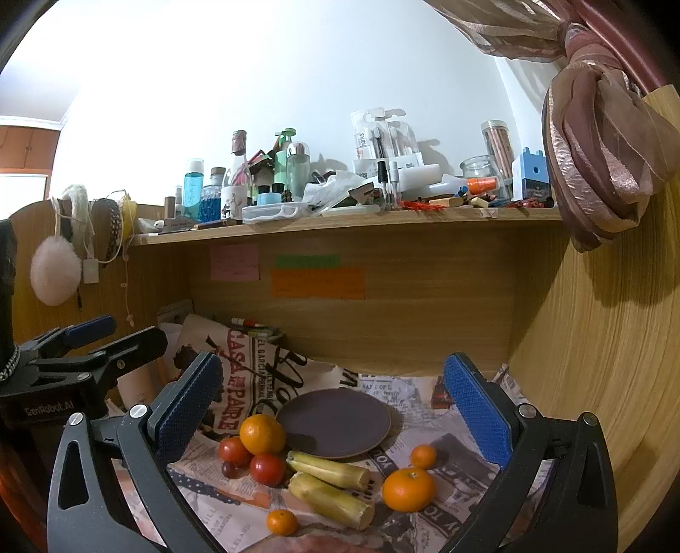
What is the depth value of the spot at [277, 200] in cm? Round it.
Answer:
34 centimeters
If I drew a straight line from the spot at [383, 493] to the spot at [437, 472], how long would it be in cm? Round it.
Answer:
10 centimeters
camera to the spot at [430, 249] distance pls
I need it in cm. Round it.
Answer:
48 centimeters
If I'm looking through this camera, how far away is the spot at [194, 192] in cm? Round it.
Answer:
48 centimeters
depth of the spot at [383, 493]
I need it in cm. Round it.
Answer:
23 centimeters
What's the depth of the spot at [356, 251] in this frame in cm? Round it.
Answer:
52 centimeters
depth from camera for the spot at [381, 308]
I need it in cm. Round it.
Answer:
52 centimeters
